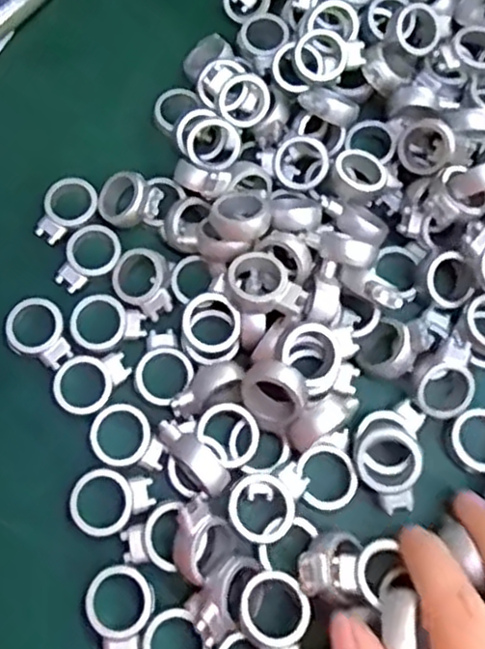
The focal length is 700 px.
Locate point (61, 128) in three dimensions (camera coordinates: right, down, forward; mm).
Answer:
(-92, -99, 341)

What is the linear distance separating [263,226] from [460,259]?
9.1cm

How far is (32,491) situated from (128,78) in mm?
208

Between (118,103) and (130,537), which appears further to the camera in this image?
(118,103)

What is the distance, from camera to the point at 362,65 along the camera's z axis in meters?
0.33

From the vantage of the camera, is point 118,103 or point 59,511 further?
point 118,103

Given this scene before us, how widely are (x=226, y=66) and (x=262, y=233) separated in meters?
0.09

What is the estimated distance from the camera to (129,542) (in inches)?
11.68

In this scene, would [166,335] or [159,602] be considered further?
[166,335]

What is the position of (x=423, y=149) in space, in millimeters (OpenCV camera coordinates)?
(90, -88, 351)

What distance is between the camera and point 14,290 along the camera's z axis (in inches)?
12.52

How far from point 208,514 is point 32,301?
12.1cm

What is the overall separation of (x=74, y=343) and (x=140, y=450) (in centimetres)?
5.5

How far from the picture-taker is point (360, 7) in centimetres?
34.9

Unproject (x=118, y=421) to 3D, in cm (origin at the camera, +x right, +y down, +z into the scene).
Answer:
(-5.4, 4.1, 30.6)

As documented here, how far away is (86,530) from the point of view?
0.29 meters

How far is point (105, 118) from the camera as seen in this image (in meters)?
0.34

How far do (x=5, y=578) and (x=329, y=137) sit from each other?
249 millimetres

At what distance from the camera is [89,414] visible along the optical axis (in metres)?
0.31

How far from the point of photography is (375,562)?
0.30 meters

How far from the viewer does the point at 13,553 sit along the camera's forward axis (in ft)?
0.94
